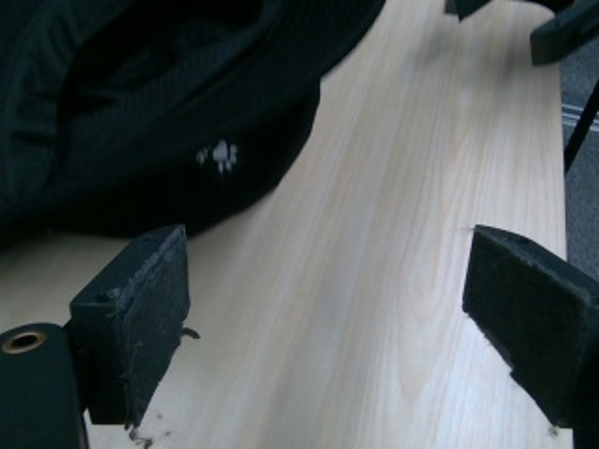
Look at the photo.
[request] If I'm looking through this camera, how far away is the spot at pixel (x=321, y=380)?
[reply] About 7.5 inches
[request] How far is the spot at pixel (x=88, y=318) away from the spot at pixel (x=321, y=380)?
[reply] About 5.7 inches
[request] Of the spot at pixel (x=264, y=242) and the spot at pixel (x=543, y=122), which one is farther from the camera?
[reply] The spot at pixel (x=543, y=122)
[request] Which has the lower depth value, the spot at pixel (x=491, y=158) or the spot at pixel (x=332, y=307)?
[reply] The spot at pixel (x=332, y=307)
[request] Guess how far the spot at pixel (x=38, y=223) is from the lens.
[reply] About 9.1 inches
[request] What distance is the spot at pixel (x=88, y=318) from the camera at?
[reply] About 2.6 inches
